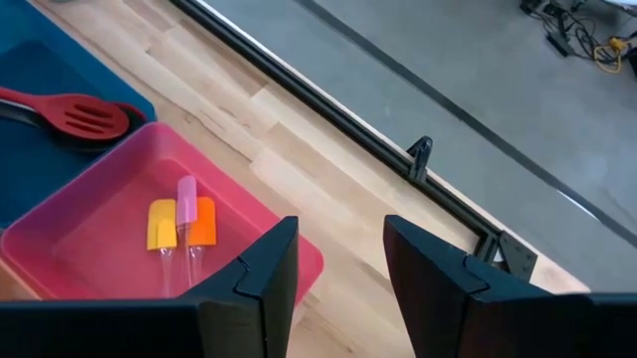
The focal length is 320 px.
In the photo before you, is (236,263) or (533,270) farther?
(533,270)

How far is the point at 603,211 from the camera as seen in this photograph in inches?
66.27

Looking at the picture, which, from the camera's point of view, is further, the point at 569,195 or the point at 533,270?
the point at 569,195

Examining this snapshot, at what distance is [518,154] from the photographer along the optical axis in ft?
5.62

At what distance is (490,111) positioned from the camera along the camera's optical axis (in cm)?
179.7

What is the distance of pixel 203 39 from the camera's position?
50.4 centimetres

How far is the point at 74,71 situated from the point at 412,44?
5.938ft

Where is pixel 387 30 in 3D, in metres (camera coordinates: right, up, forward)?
(0.413, 0.850, 1.883)

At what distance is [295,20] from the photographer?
68.76 inches

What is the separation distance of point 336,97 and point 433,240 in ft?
5.10

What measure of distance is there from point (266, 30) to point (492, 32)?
4.866ft

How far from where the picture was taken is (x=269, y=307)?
2.48 inches

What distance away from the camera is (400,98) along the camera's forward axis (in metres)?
1.68

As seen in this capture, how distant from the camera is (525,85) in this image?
195.6 cm

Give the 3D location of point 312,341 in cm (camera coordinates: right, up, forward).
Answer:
(-0.6, -19.2, 37.3)

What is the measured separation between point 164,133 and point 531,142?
195.8 centimetres

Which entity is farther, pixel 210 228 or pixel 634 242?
pixel 634 242

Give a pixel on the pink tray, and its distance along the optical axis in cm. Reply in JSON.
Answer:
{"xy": [81, 260], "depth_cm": 35.2}
